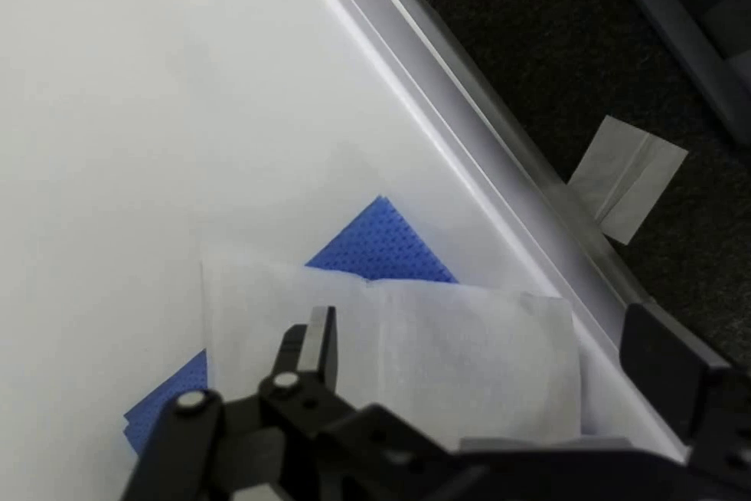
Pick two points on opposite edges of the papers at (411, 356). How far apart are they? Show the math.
Actual size: about 15.6 cm
Edges: (205, 323), (581, 385)
Size in pixels = sqrt((581 - 205)^2 + (385 - 323)^2) = 381 px
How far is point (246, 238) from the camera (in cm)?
22.0
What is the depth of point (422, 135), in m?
0.188
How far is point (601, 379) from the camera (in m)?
0.187
